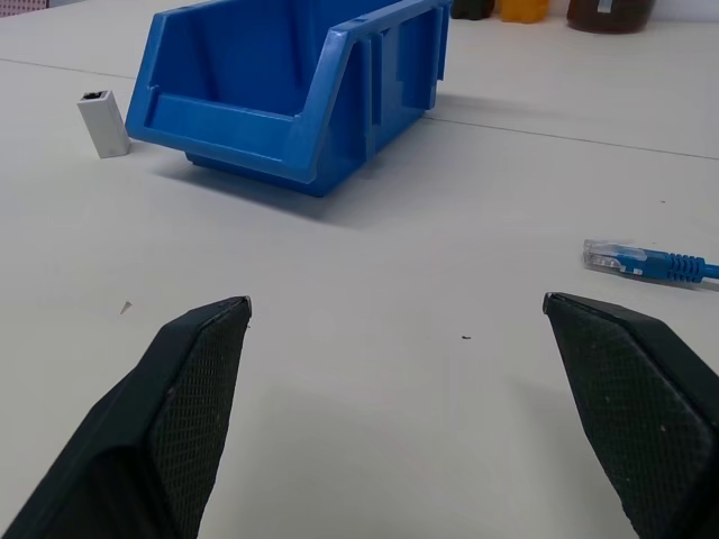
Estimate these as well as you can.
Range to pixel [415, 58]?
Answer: 26.8 cm
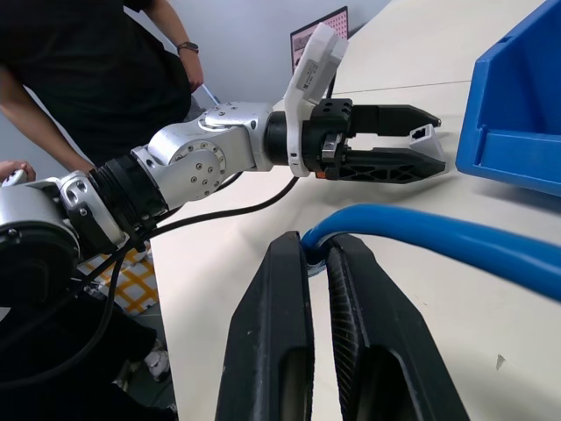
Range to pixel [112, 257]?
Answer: 25.5 cm
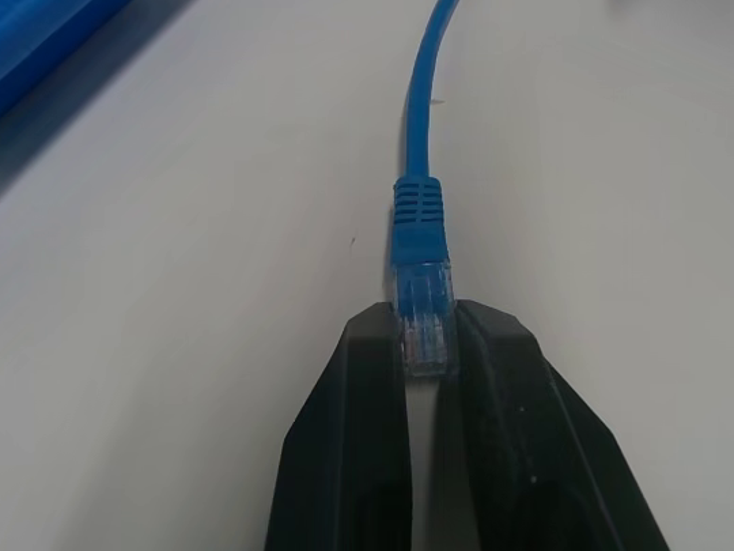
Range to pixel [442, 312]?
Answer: 9.4 cm
